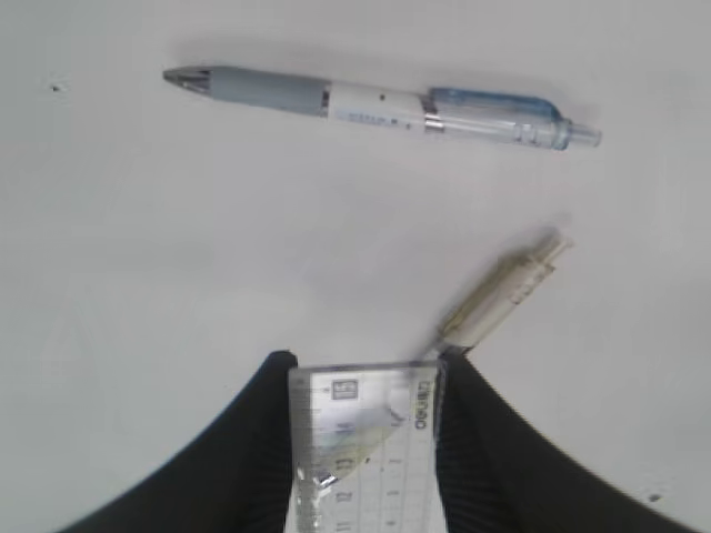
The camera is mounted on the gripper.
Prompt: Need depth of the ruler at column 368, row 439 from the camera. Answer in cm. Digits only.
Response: 10.9

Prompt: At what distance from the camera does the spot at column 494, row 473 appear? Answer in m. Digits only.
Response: 0.075

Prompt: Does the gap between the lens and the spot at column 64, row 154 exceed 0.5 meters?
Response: No

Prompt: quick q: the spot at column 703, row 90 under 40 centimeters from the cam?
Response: Yes

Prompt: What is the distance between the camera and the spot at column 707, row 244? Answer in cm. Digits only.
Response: 20.8

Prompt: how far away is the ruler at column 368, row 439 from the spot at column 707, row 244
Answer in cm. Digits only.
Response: 16.8

